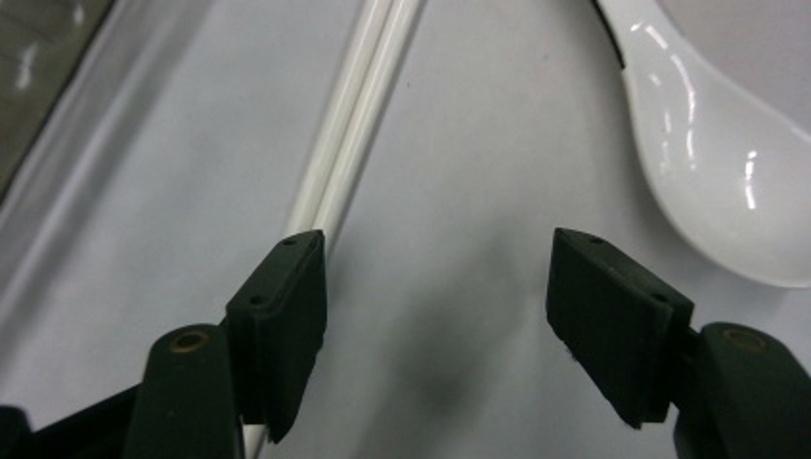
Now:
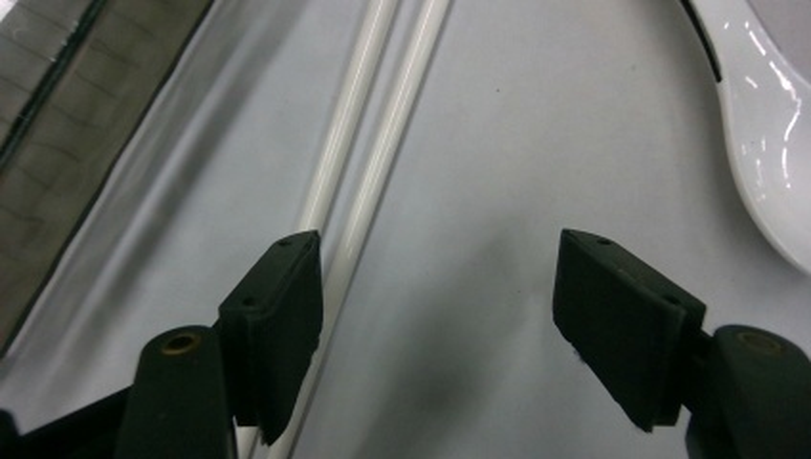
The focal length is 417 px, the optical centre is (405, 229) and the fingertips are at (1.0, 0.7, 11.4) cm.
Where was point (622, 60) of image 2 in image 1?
[534, 50]
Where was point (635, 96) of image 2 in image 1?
[548, 86]
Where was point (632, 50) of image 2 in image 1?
[543, 40]
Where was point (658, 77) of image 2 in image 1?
[570, 65]
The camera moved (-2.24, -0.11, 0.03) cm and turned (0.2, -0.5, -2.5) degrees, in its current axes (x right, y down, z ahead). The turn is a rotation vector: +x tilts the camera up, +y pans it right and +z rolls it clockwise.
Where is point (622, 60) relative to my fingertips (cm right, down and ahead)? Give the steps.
In image 1: (534, 50)
Lens distortion: small
With the camera's turn undone = (534, 50) rotated by (-0.2, 0.5, 2.5) degrees = (545, 57)
Disparity in x = 545 - 622 = -77 px
Pixels from centre = 545 - 405 = 140 px
Depth = (focal length × move right - pixels from centre × move ahead) / disparity = (417 × (-2.24) - 140 × 0.03) / (-77) = (-934.08 - 4.2) / (-77) = -938.28 / (-77) = 12.2 cm
Right of the camera = (x - centre x) × depth / focal length = (622 - 405) × 12.2 / 417 = 6.3 cm
Down from the camera = (y - centre y) × depth / focal length = (60 - 229) × 12.2 / 417 = -4.9 cm
Offset = (right, down, depth) - fingertips = (6.3, -4.9, 12.2) - (1.0, 0.7, 11.4) = (5.3, -5.6, 0.8) cm
Would the fingertips close on that exact spot? no
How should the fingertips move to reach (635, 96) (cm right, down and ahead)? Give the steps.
In image 1: (548, 86)
Lens distortion: small
With the camera's turn undone = (548, 86) rotated by (-0.2, 0.5, 2.5) degrees = (558, 94)
Disparity in x = 558 - 635 = -77 px
Pixels from centre = 558 - 405 = 153 px
Depth = (focal length × move right - pixels from centre × move ahead) / disparity = (417 × (-2.24) - 153 × 0.03) / (-77) = (-934.08 - 4.59) / (-77) = -938.67 / (-77) = 12.2 cm
Right of the camera = (x - centre x) × depth / focal length = (635 - 405) × 12.2 / 417 = 6.7 cm
Down from the camera = (y - centre y) × depth / focal length = (96 - 229) × 12.2 / 417 = -3.9 cm
Offset = (right, down, depth) - fingertips = (6.7, -3.9, 12.2) - (1.0, 0.7, 11.4) = (5.7, -4.6, 0.8) cm
Would the fingertips close on that exact spot? no
